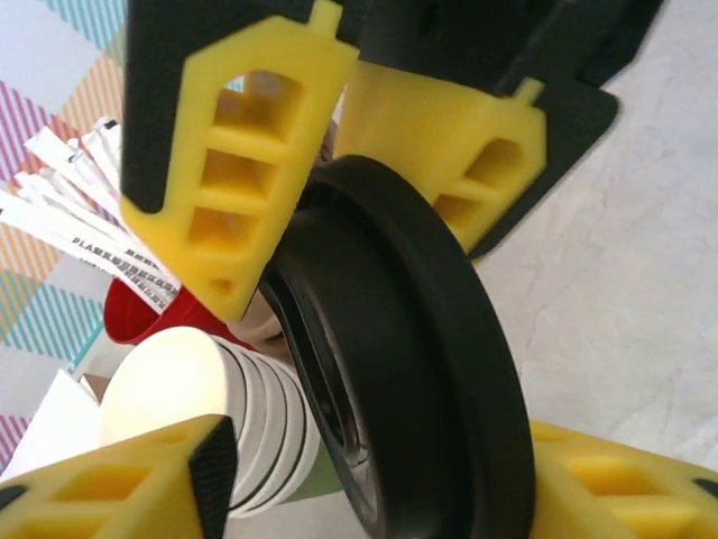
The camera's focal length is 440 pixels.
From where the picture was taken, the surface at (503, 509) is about 64 mm away.
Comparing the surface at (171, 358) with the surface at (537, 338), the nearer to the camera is the surface at (171, 358).
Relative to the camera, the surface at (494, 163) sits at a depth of 82 mm.
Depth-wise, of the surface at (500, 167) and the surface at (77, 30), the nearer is the surface at (500, 167).
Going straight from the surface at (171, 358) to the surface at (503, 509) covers 195 mm.
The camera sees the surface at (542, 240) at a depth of 324 mm.
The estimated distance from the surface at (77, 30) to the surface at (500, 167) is 549 mm.
